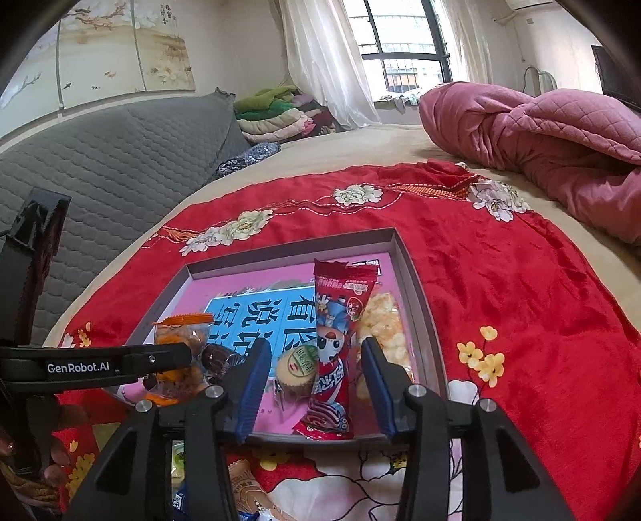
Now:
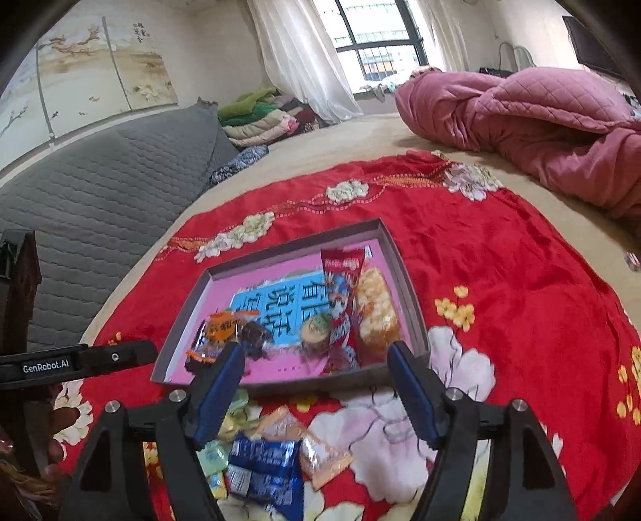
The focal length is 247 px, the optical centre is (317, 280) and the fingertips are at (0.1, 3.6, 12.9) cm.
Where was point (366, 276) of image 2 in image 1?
[375, 304]
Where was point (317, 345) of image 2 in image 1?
[295, 388]
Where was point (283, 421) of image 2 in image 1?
[239, 481]
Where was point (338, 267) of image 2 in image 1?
[337, 288]
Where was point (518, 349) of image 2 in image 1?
[553, 415]
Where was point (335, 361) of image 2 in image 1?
[317, 416]
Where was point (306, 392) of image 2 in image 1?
[276, 447]
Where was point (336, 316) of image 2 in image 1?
[325, 360]
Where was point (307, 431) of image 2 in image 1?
[268, 500]
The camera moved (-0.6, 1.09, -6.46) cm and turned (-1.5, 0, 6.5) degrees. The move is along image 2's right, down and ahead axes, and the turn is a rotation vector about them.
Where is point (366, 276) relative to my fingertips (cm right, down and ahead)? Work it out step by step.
Same point in image 1: (375, 304)
Lens distortion: small
With the camera's turn undone = (375, 304) rotated by (1.5, 0, -6.5) degrees = (377, 291)
Shift in y = 291 - 276 = 15 px
Pixels from centre = 291 - 280 = 11 px
Depth = (focal length * move down - pixels from centre * move ahead) / shift = (247 * 1.09 - 11 * (-6.46)) / 15 = (269.23 - (-71.06)) / 15 = 340.29 / 15 = 22.7 cm
Right of the camera = (x - centre x) * depth / focal length = (366 - 317) * 22.7 / 247 = 4.5 cm
Down from the camera = (y - centre y) * depth / focal length = (276 - 280) * 22.7 / 247 = -0.4 cm
Offset = (right, down, depth) - fingertips = (4.5, -0.4, 22.7) - (0.1, 3.6, 12.9) = (4.4, -4.0, 9.8) cm
If I closed now, would that point be between the fingertips? no
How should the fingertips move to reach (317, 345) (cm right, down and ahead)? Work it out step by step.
Same point in image 1: (295, 388)
Lens distortion: too large to triangulate
Depth: about 22.0 cm
Right of the camera: about -0.1 cm
Down from the camera: about 6.0 cm
Offset = (right, down, depth) - fingertips = (-0.1, 6.0, 22.0) - (0.1, 3.6, 12.9) = (-0.2, 2.4, 9.1) cm
If I closed now, would that point be between the fingertips? no
